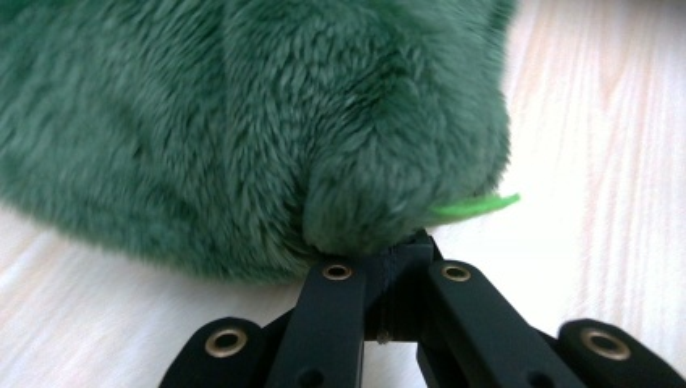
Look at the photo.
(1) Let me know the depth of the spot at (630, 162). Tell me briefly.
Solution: Along the camera's viewing axis, the spot at (630, 162) is 14.0 centimetres out.
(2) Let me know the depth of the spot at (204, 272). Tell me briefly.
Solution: Along the camera's viewing axis, the spot at (204, 272) is 8.7 centimetres out.
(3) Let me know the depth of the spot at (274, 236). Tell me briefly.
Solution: Along the camera's viewing axis, the spot at (274, 236) is 8.1 centimetres out.
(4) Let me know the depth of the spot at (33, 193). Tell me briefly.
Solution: Along the camera's viewing axis, the spot at (33, 193) is 9.0 centimetres out.
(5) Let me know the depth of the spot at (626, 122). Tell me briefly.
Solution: Along the camera's viewing axis, the spot at (626, 122) is 14.9 centimetres out.
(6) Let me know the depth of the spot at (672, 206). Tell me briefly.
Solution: Along the camera's viewing axis, the spot at (672, 206) is 13.3 centimetres out.
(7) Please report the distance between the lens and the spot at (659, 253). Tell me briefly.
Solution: Measured from the camera, the spot at (659, 253) is 12.4 centimetres away.
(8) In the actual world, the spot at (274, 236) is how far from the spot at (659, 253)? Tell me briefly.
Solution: distance from the spot at (274, 236) to the spot at (659, 253) is roughly 13.6 centimetres
